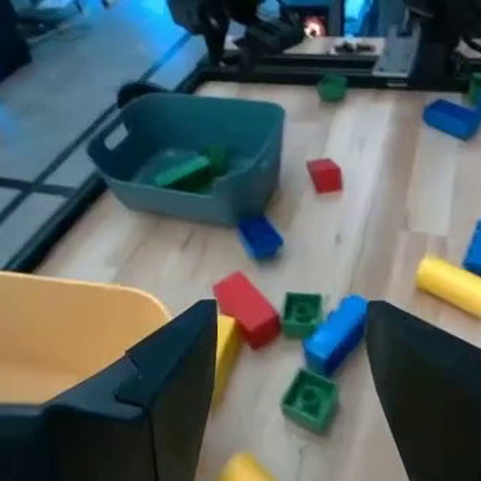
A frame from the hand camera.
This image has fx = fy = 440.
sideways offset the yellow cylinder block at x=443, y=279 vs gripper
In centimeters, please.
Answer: Right by 14.7 centimeters
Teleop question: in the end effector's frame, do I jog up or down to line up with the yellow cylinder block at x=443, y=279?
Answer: Down
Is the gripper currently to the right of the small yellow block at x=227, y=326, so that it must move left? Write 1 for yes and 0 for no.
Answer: 1
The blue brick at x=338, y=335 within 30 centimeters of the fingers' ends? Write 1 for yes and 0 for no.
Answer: 1
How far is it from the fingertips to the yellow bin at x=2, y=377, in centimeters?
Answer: 35.8 centimeters
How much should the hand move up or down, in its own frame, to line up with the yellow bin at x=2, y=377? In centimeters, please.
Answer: Down by 17.7 centimeters
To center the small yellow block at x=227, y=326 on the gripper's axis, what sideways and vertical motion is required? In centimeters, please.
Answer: Left by 3.2 centimeters; down by 12.6 centimeters
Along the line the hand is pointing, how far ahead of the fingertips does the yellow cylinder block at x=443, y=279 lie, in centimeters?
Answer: 23.7 centimeters
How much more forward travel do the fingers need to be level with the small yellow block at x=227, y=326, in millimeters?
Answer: 214 millimeters
